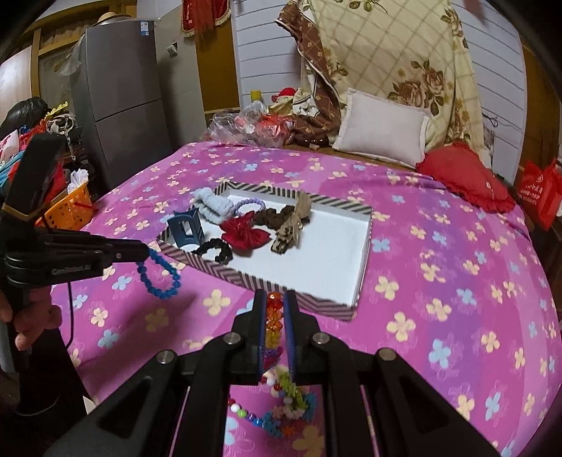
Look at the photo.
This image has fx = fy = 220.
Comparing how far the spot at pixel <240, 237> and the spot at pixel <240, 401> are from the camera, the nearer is the spot at pixel <240, 401>.
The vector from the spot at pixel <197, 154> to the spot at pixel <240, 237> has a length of 0.602 metres.
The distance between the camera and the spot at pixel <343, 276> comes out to 0.295 metres.
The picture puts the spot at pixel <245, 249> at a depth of 0.324 metres.
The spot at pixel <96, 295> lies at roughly 0.286 metres from the camera.
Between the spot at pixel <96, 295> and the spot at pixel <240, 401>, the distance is 0.314 metres.
